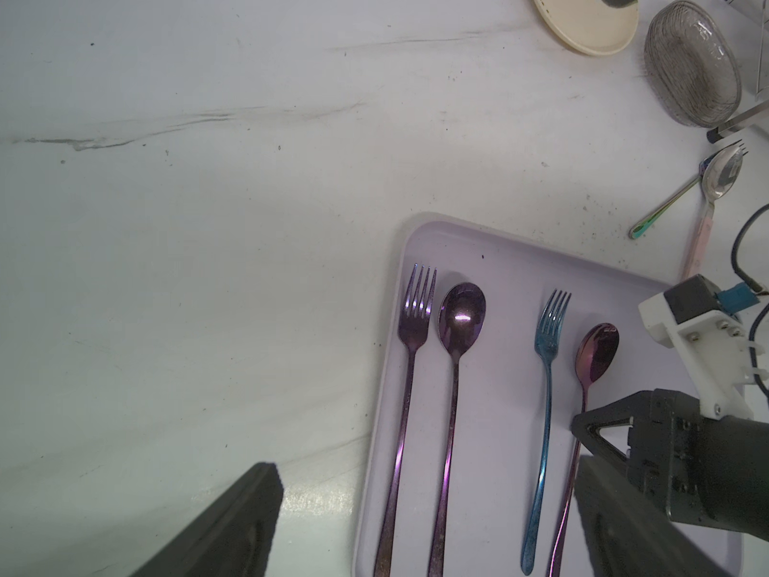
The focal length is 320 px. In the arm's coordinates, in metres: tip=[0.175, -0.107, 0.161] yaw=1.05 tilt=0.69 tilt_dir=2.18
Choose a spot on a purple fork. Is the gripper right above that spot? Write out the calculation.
Purple fork: pixel (415, 325)
Spot straight below the gripper: (337, 392)
Error right in the image ≈ 0.055 m
Error up in the image ≈ 0.044 m
Image right, in the arm's axes = (cos(yaw), sin(yaw)) = (cos(1.05), sin(1.05)) = (0.498, 0.867)
Image up, in the arm's axes = (-sin(yaw), cos(yaw)) = (-0.867, 0.498)
Move = error right × image right + error up × image up = 0.055 × (0.498, 0.867) + 0.044 × (-0.867, 0.498) = (-0.011, 0.070) m
Goal = tip + move = (0.175, -0.107) + (-0.011, 0.070) = (0.164, -0.037) m
Length of the move = √((-0.011)² + 0.070²) = 0.071 m
Lined up (within 0.02 m)? 0.071 ≥ 0.02, so no
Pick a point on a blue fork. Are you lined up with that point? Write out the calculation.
Blue fork: pixel (548, 350)
Spot straight below the gripper: (337, 392)
Error right in the image ≈ 0.179 m
Error up in the image ≈ 0.025 m
Image right, in the arm's axes = (cos(yaw), sin(yaw)) = (cos(1.05), sin(1.05)) = (0.498, 0.867)
Image up, in the arm's axes = (-sin(yaw), cos(yaw)) = (-0.867, 0.498)
Move = error right × image right + error up × image up = 0.179 × (0.498, 0.867) + 0.025 × (-0.867, 0.498) = (0.067, 0.168) m
Goal = tip + move = (0.175, -0.107) + (0.067, 0.168) = (0.242, 0.061) m
Length of the move = √(0.067² + 0.168²) = 0.181 m
Lined up (within 0.02 m)? 0.181 ≥ 0.02, so no
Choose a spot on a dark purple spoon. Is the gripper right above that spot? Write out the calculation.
Dark purple spoon: pixel (597, 352)
Spot straight below the gripper: (337, 392)
Error right in the image ≈ 0.218 m
Error up in the image ≈ 0.025 m
Image right, in the arm's axes = (cos(yaw), sin(yaw)) = (cos(1.05), sin(1.05)) = (0.498, 0.867)
Image up, in the arm's axes = (-sin(yaw), cos(yaw)) = (-0.867, 0.498)
Move = error right × image right + error up × image up = 0.218 × (0.498, 0.867) + 0.025 × (-0.867, 0.498) = (0.087, 0.201) m
Goal = tip + move = (0.175, -0.107) + (0.087, 0.201) = (0.262, 0.094) m
Length of the move = √(0.087² + 0.201²) = 0.219 m
Lined up (within 0.02 m)? 0.219 ≥ 0.02, so no
